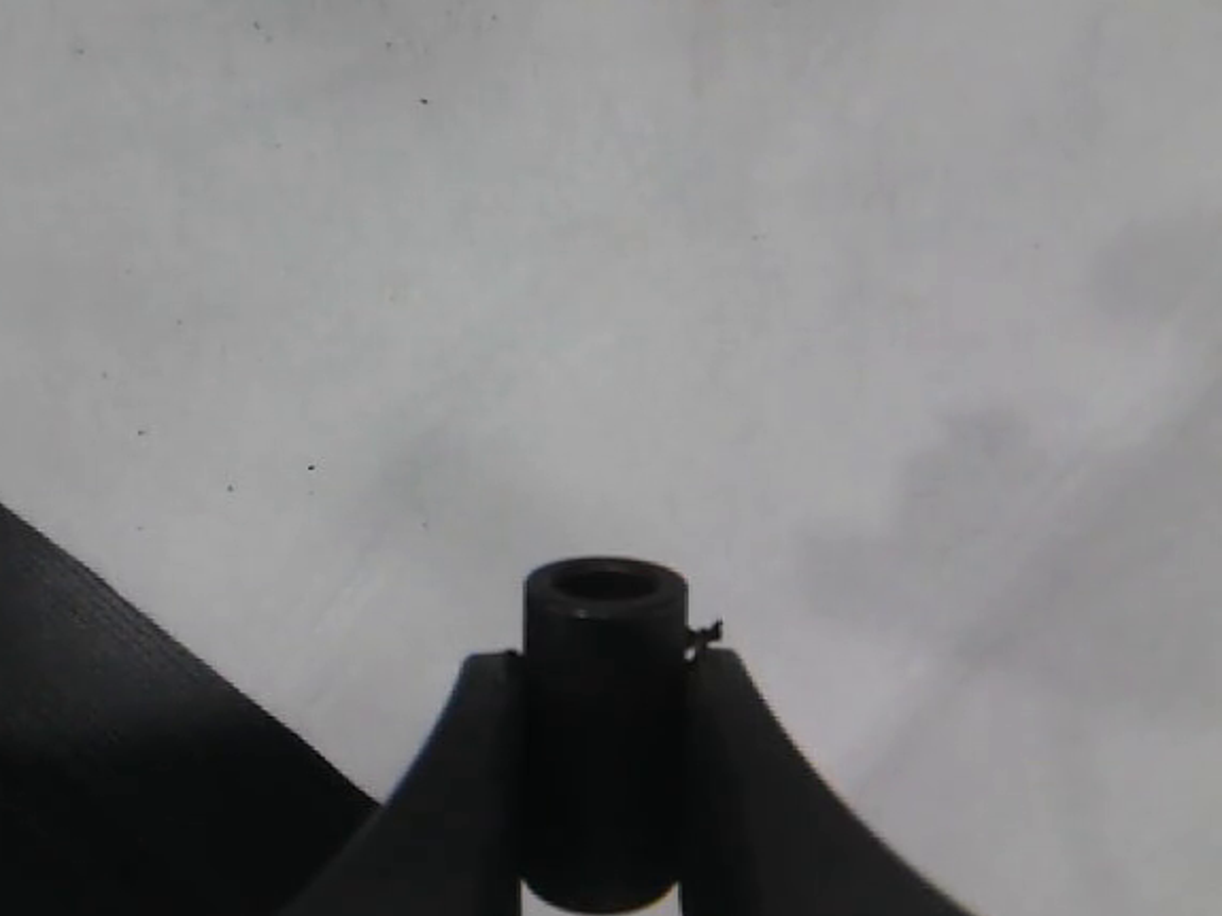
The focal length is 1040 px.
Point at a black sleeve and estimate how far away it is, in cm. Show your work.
Location: (602, 721)
Edges: (615, 557), (615, 912)
Span in pixels = 912 - 557 = 355 px
Real span ≈ 3.6 cm
Depth = focal length · real span / span in pixels = 1040 · 3.6 / 355 = 10.5 cm
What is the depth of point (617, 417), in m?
0.29
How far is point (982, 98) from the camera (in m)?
0.29
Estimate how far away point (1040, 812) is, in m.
0.29
